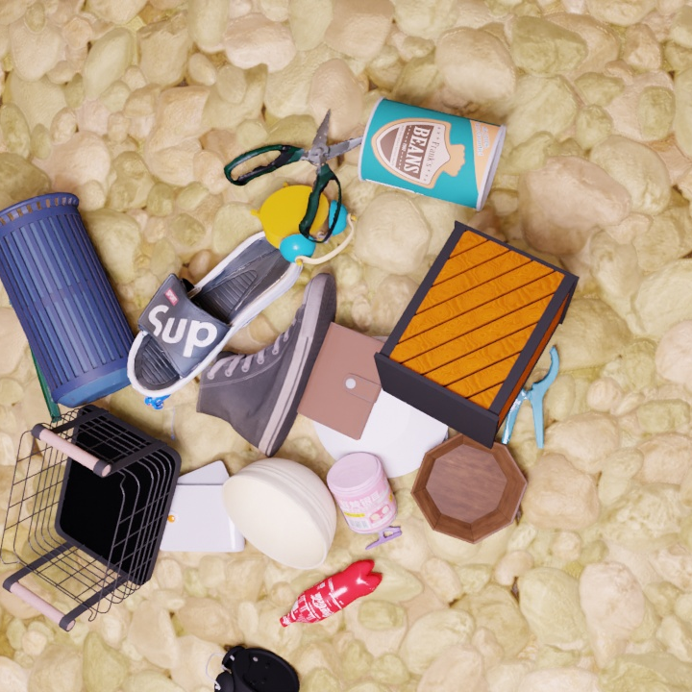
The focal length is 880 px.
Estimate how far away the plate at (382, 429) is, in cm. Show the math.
Opposite edges: (313, 421), (409, 473)
Physical span parallel to the image plane ~ 13.2 cm
Apparent span = sqrt((409 - 313)**2 + (473 - 421)**2) = 109 px
Depth = focal length * physical span / apparent span = 880 * 13.2 / 109 = 106.6 cm
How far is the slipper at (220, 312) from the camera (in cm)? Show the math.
Opposite edges: (128, 380), (272, 244)
Physical span parallel to the image plane ~ 24.0 cm
Apparent span = sqrt((272 - 128)**2 + (380 - 244)**2) = 198 px
Depth = focal length * physical span / apparent span = 880 * 24.0 / 198 = 106.7 cm
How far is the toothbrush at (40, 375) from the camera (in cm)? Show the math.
Opposite edges: (20, 310), (57, 421)
Physical span parallel to the image plane ~ 16.2 cm
Apparent span = sqrt((57 - 20)**2 + (421 - 310)**2) = 117 px
Depth = focal length * physical span / apparent span = 880 * 16.2 / 117 = 121.8 cm
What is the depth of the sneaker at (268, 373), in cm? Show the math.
Opposite edges: (333, 275), (232, 428)
Physical span parallel to the image plane ~ 22.6 cm
Apparent span = sqrt((333 - 232)**2 + (428 - 275)**2) = 183 px
Depth = focal length * physical span / apparent span = 880 * 22.6 / 183 = 108.7 cm
